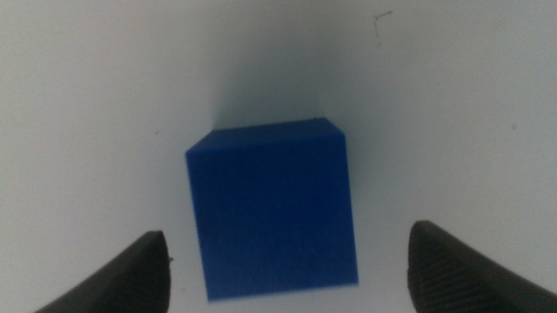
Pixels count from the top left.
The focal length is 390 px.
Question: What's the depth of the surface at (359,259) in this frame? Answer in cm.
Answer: About 17.5 cm.

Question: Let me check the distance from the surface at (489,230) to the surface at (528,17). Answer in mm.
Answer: About 88 mm.

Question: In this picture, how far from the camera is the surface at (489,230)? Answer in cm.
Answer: About 17.1 cm.

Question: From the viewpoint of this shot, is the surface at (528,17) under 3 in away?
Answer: No.

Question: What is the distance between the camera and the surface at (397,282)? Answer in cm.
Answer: About 17.7 cm.

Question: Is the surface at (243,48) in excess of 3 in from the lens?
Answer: Yes.

